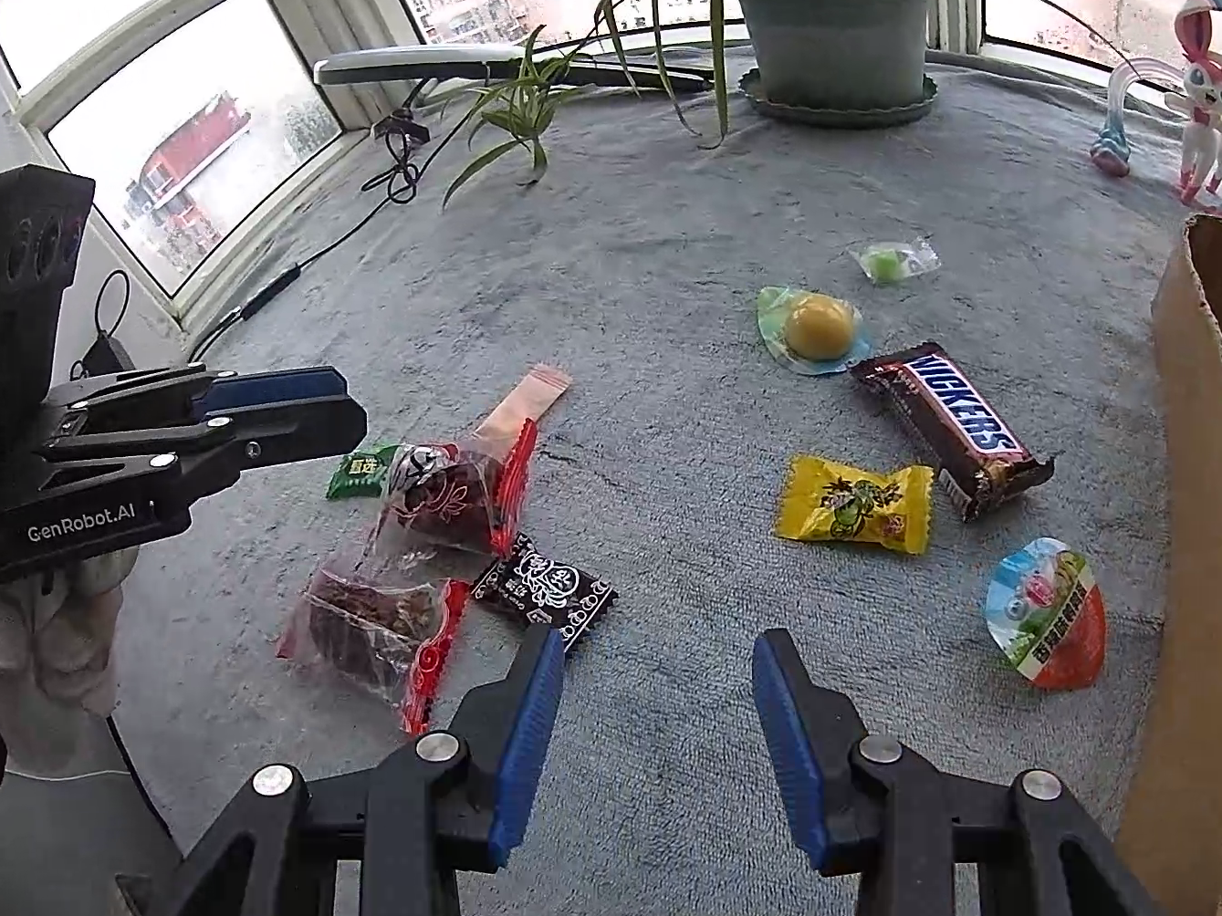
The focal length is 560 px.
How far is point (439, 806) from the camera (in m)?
0.066
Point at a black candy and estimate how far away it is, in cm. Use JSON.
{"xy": [549, 593], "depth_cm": 17.6}
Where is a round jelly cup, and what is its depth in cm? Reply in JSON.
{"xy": [1051, 620], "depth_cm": 12.2}
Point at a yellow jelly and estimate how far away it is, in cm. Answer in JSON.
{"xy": [819, 324], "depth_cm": 19.8}
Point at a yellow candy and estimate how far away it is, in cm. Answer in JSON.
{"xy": [853, 506], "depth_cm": 16.5}
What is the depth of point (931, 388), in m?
0.168
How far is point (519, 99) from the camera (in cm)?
32.9
